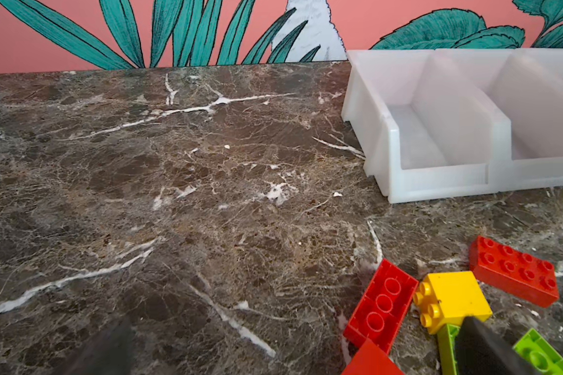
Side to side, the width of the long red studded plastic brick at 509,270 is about 0.037m.
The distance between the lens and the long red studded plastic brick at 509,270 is 0.286m.
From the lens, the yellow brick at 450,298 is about 0.251m away.
